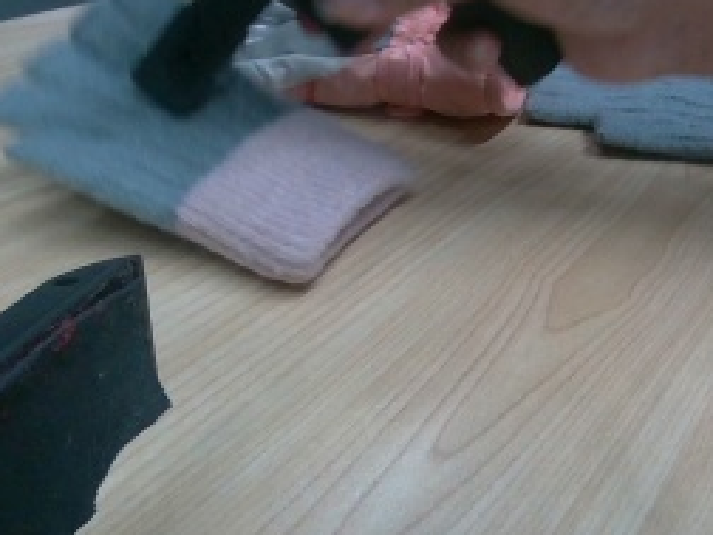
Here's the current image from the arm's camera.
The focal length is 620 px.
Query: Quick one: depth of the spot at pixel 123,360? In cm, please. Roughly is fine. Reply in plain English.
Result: The z-distance from the camera to the spot at pixel 123,360 is 9cm.
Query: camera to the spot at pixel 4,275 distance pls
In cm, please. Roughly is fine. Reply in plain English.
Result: The camera is separated from the spot at pixel 4,275 by 22cm.
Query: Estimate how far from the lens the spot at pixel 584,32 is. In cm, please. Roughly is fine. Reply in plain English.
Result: Looking through the camera, the spot at pixel 584,32 is about 20cm away.
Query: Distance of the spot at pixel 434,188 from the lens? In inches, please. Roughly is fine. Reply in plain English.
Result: Looking through the camera, the spot at pixel 434,188 is about 10in away.
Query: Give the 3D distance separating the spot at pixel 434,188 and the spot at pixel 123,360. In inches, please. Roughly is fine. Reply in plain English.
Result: In the real scene, the spot at pixel 434,188 and the spot at pixel 123,360 are separated by 7in, point to point.
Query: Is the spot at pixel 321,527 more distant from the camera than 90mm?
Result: yes
